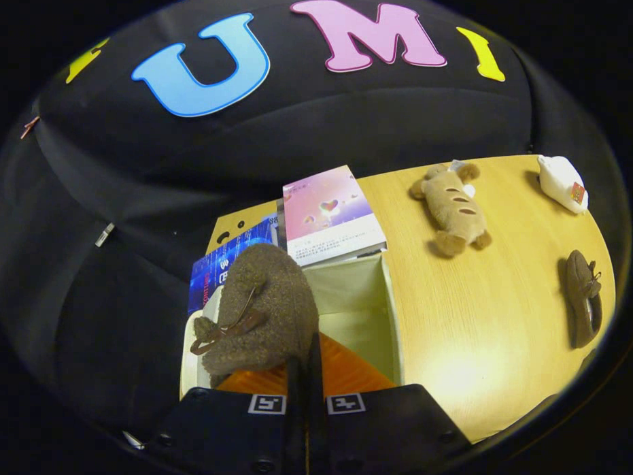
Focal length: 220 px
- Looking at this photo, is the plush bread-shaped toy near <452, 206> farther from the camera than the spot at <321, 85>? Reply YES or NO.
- NO
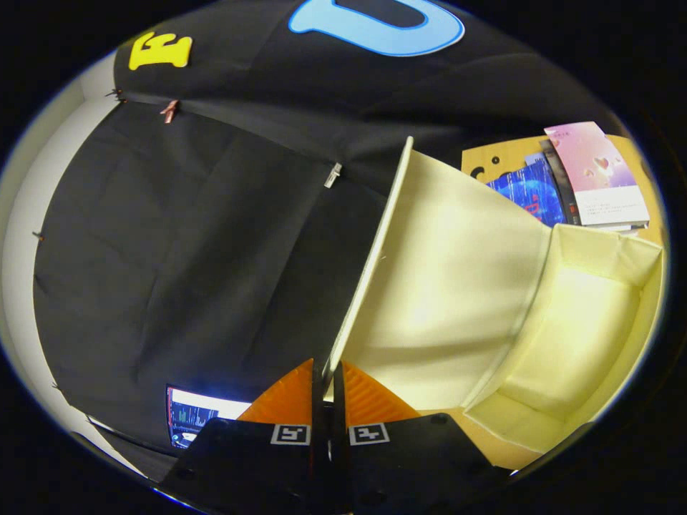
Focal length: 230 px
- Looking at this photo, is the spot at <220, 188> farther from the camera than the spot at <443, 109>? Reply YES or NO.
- YES
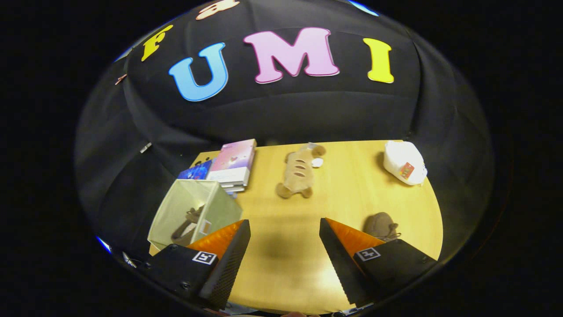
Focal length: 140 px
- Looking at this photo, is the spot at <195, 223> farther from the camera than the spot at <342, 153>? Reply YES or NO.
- NO
